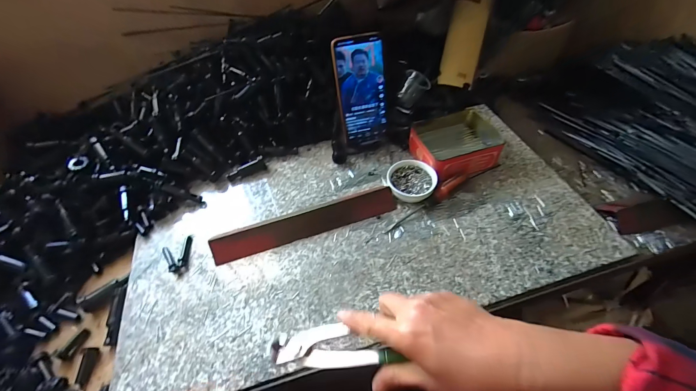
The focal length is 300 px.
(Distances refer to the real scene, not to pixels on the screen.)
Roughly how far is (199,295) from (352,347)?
0.20 meters

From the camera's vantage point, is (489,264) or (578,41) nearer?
(489,264)

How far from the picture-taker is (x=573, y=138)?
56.0 centimetres

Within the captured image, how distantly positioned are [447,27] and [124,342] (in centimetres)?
75.8

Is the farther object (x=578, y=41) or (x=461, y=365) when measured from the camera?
(x=578, y=41)

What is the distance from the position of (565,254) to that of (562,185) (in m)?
0.13

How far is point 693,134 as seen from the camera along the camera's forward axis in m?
0.46

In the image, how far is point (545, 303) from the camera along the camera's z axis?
76.7 cm

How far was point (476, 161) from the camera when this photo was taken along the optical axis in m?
0.47

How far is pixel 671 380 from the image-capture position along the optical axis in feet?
0.65

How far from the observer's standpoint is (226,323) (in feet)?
1.18

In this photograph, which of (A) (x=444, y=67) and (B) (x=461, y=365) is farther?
(A) (x=444, y=67)

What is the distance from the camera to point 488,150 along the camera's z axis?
1.521 feet

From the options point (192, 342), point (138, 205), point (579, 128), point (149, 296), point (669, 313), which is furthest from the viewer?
point (669, 313)

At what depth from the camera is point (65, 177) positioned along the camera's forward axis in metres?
0.47

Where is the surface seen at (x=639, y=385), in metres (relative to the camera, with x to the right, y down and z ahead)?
(0.190, 0.124, 0.198)

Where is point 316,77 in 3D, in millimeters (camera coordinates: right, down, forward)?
(-57, -211, 544)

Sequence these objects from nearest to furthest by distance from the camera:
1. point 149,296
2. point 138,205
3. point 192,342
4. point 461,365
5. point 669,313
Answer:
point 461,365 → point 192,342 → point 149,296 → point 138,205 → point 669,313

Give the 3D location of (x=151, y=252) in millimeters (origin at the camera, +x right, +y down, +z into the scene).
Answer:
(-278, 81, 430)

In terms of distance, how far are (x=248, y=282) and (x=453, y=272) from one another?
262mm

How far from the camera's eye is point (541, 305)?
775 mm

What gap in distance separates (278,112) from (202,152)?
0.14 meters

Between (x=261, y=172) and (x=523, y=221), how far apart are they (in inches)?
16.32
